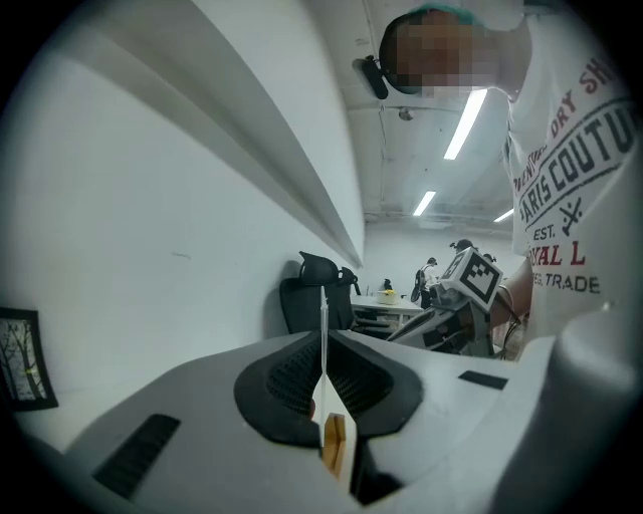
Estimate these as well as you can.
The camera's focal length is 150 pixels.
the point at (213, 290)/the point at (333, 274) closer to camera ... the point at (213, 290)
farthest of the point at (449, 179) and the point at (431, 233) ... the point at (431, 233)
the point at (409, 245)–the point at (431, 233) distance ... 0.88 m
the point at (371, 121) distance from lens ... 1.66 m
the point at (409, 245) camera depth ... 4.27 m
the point at (261, 264) distance from lens ... 0.56 m
